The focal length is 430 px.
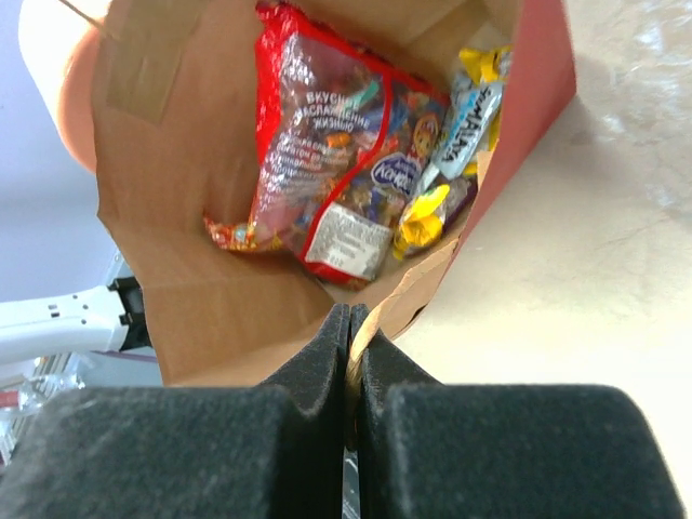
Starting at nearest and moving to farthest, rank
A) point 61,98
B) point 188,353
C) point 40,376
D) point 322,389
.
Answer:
1. point 322,389
2. point 188,353
3. point 61,98
4. point 40,376

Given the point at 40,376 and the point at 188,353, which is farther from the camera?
the point at 40,376

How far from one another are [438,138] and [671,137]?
0.605 feet

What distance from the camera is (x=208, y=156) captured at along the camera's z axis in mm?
338

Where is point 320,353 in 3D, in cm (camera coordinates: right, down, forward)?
(-0.7, 2.0, 9.7)

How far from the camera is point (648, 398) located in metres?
0.335

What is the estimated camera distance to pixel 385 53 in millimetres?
350

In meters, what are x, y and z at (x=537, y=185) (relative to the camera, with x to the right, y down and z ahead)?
(0.171, -0.074, 0.390)

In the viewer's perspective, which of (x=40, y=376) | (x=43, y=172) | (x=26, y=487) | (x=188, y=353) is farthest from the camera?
(x=40, y=376)

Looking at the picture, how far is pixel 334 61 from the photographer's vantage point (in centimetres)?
30.7

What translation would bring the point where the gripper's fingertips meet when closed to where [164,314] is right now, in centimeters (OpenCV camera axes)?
(-13.5, 1.9, 15.5)

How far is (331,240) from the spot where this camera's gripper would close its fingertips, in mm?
223

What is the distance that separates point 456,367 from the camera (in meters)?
0.423

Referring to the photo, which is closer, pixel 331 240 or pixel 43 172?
pixel 331 240

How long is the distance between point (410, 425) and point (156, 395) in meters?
0.021

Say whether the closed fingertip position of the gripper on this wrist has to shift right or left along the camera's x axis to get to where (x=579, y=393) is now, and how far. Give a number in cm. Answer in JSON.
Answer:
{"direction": "right", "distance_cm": 2.0}

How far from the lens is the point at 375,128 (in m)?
0.334

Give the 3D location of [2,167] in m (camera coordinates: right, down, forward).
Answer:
(-0.487, -0.136, 0.582)

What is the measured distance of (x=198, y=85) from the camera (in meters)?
0.306

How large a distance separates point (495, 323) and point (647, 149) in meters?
0.194

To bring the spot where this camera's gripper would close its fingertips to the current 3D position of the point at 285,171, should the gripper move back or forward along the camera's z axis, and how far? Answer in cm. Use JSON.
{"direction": "forward", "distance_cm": 17.1}

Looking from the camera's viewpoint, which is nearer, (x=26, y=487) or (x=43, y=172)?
(x=26, y=487)

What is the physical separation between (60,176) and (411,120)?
0.573 meters

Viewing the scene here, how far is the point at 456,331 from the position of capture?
425 mm

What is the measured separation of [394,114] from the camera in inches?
13.36

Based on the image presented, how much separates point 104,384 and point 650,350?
0.853m

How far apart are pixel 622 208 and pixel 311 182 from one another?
0.851 ft
